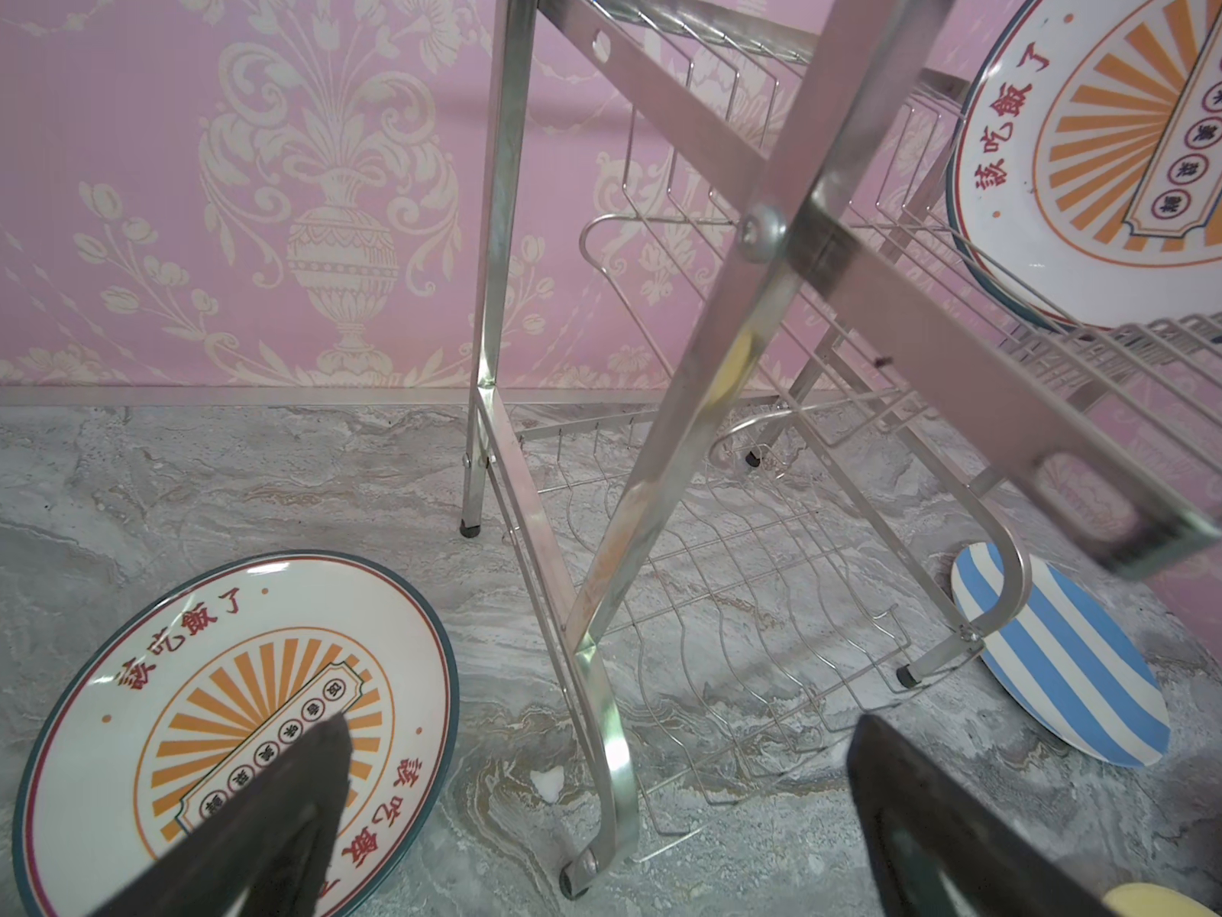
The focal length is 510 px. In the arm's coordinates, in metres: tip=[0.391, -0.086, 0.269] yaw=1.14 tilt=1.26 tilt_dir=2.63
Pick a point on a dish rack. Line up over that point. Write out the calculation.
Dish rack: pixel (769, 555)
Spot straight below the gripper: (471, 905)
Gap right in the picture ≈ 0.232 m
Gap up in the picture ≈ 0.242 m
Picture right, in the arm's axes = (cos(yaw), sin(yaw)) = (cos(1.14), sin(1.14)) = (0.418, 0.909)
Picture up, in the arm's axes = (-sin(yaw), cos(yaw)) = (-0.909, 0.418)
Move = gap right × picture right + gap up × picture up = 0.232 × (0.418, 0.909) + 0.242 × (-0.909, 0.418) = (-0.123, 0.312) m
New position = tip + move = (0.391, -0.086) + (-0.123, 0.312) = (0.268, 0.226) m
Length of the move = √((-0.123)² + 0.312²) = 0.335 m
Lined up to begin with (within 0.02 m)? 0.335 ≥ 0.02, so no
